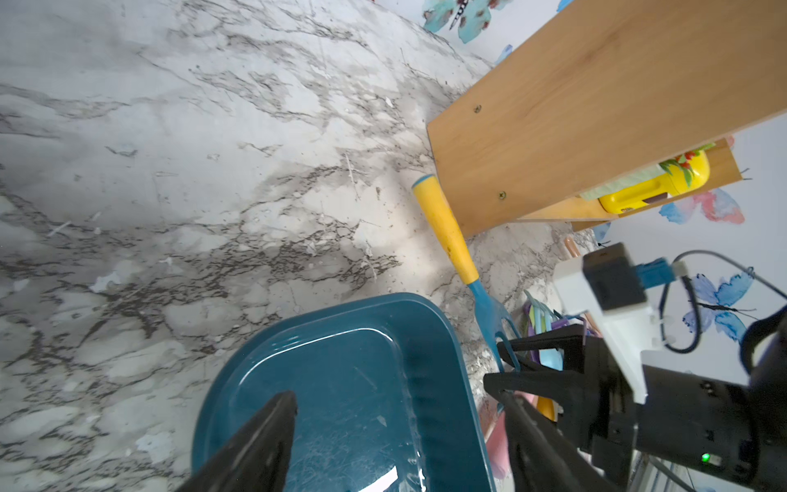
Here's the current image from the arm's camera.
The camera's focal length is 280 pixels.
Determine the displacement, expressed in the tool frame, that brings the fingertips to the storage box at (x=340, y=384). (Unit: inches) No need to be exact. Shift 2 in to the left, 4 in down and 3 in forward.
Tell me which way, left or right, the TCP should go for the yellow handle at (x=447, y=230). Right, as far as I can tell.
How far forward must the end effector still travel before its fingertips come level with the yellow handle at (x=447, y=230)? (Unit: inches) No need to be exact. The yellow handle at (x=447, y=230): 7 in.
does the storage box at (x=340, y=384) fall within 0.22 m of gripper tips yes
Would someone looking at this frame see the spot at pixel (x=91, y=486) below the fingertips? Yes.
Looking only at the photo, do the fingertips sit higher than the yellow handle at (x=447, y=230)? No.
